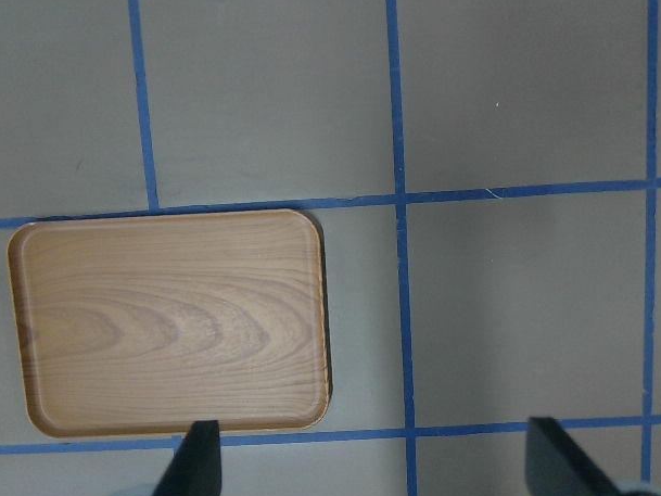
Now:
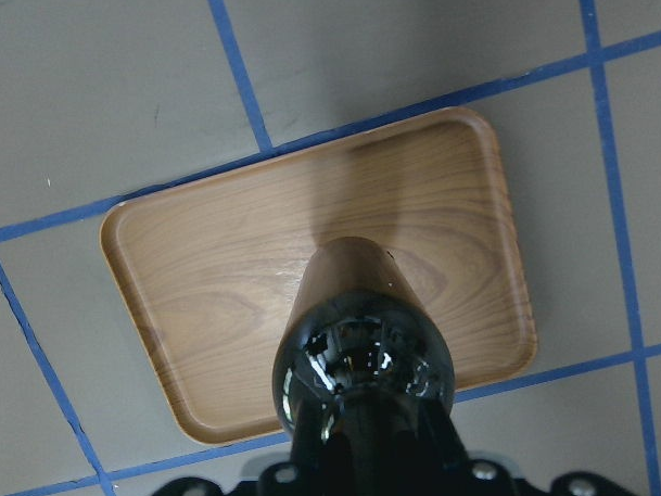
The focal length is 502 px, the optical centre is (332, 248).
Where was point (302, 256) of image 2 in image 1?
[161, 295]
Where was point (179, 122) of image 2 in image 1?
[93, 174]
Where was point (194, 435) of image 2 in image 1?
[39, 427]
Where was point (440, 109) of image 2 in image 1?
[285, 209]
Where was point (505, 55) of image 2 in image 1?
[336, 183]
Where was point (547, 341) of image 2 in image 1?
[341, 406]
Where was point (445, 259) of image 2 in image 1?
[271, 322]
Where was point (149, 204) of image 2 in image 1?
[54, 228]
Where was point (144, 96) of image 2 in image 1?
[73, 150]
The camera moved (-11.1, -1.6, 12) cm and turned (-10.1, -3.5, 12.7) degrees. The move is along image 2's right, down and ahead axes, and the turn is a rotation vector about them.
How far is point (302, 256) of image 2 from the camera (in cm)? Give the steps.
In image 1: (161, 295)
Lens distortion: small
Corrected for the turn = (161, 295) rotated by (10.1, 3.5, -12.7) degrees = (200, 239)
Parallax in x = 200 - 302 = -102 px
Pixels from centre = 200 - 332 = -132 px
Depth = (focal length * move right - pixels from centre * move ahead) / parallax = (502 * (-11.1) - (-132) * 12) / (-102) = (-5572.2 - (-1584)) / (-102) = -3988.2 / (-102) = 39.1 cm
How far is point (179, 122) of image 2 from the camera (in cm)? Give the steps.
In image 1: (93, 174)
Lens distortion: small
Corrected for the turn = (93, 174) rotated by (10.1, 3.5, -12.7) degrees = (102, 137)
Parallax in x = 102 - 179 = -77 px
Pixels from centre = 102 - 332 = -230 px
Depth = (focal length * move right - pixels from centre * move ahead) / parallax = (502 * (-11.1) - (-230) * 12) / (-77) = (-5572.2 - (-2760)) / (-77) = -2812.2 / (-77) = 36.5 cm
